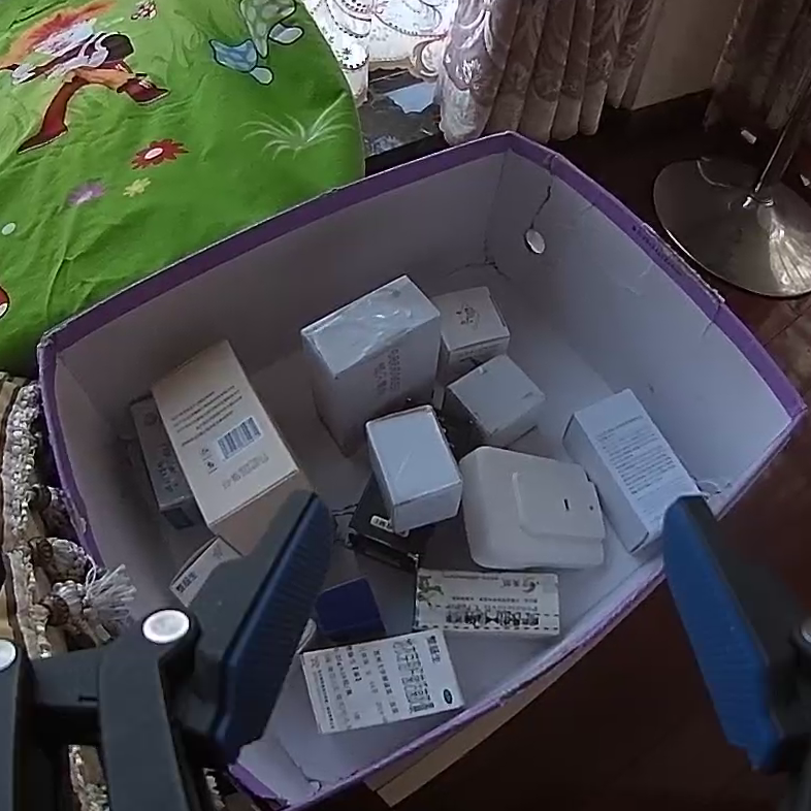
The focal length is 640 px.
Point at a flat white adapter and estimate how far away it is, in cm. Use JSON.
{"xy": [531, 509], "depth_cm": 31.6}
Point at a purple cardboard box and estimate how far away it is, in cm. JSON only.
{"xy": [284, 282], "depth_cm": 34.6}
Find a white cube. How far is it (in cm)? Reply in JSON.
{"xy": [413, 467], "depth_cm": 27.8}
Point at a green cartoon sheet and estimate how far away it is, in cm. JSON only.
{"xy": [26, 137], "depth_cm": 34.0}
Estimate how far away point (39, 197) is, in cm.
31.2
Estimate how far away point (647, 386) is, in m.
0.386
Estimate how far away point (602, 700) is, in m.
0.715
